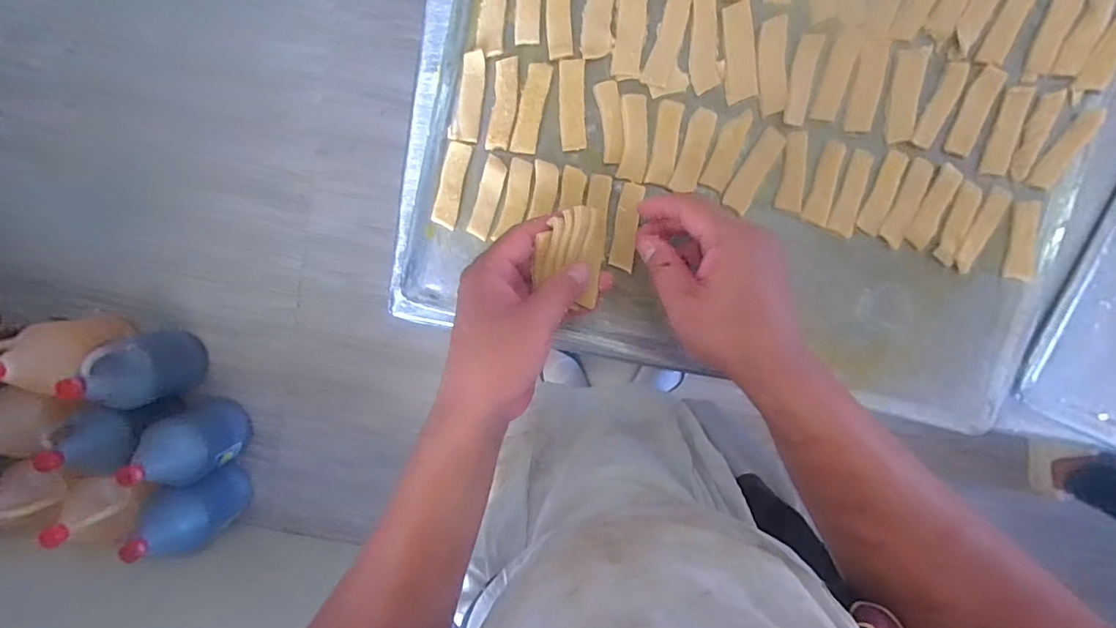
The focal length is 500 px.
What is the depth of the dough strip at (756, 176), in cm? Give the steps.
Endpoints: (779, 131), (731, 209)
Real span ≈ 6.5 cm
Span in pixels = sqrt((779 - 731)^2 + (209 - 131)^2) = 92 px
Distance from the camera = focal length * real span / span in pixels = 500 * 6.5 / 92 = 35.3 cm
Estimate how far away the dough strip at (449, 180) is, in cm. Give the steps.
Endpoints: (461, 142), (442, 226)
Real span ≈ 6.1 cm
Span in pixels = sqrt((461 - 442)^2 + (226 - 142)^2) = 86 px
Distance from the camera = focal length * real span / span in pixels = 500 * 6.1 / 86 = 35.5 cm
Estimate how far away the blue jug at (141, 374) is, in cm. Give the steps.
Endpoints: (56, 396), (205, 347)
Real span ≈ 36.6 cm
Span in pixels = sqrt((205 - 56)^2 + (396 - 347)^2) = 157 px
Distance from the camera = focal length * real span / span in pixels = 500 * 36.6 / 157 = 116.6 cm
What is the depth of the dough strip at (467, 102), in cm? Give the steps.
Endpoints: (478, 49), (462, 142)
Real span ≈ 6.5 cm
Span in pixels = sqrt((478 - 462)^2 + (142 - 49)^2) = 94 px
Distance from the camera = focal length * real span / span in pixels = 500 * 6.5 / 94 = 34.6 cm
